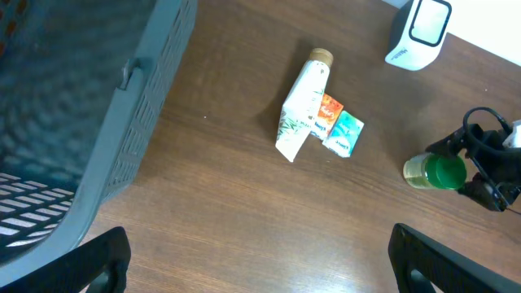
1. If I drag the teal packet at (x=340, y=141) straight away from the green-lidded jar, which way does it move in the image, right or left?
left
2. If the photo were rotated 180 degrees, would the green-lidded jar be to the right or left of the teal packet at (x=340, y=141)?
left
